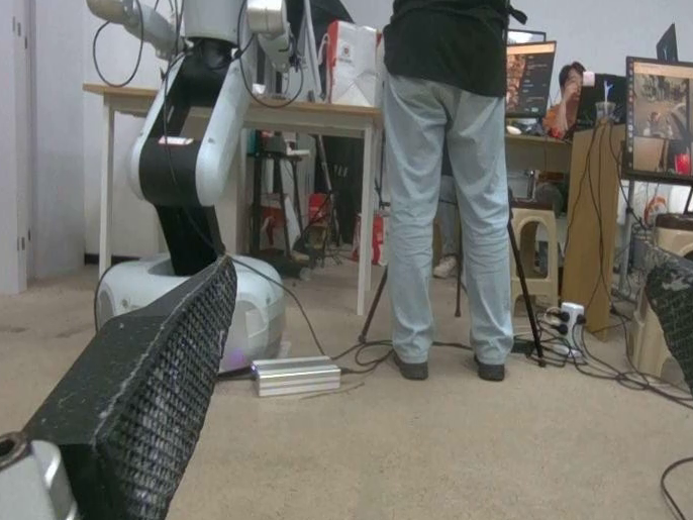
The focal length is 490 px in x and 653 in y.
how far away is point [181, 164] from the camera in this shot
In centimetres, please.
about 145.4 cm

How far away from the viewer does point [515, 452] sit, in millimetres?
about 1084 mm

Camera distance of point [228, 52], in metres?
about 1.876 m

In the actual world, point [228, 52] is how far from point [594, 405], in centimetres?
about 153.6 cm

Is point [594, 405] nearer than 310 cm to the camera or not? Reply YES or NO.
YES

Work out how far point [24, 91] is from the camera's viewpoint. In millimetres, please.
about 2179 mm

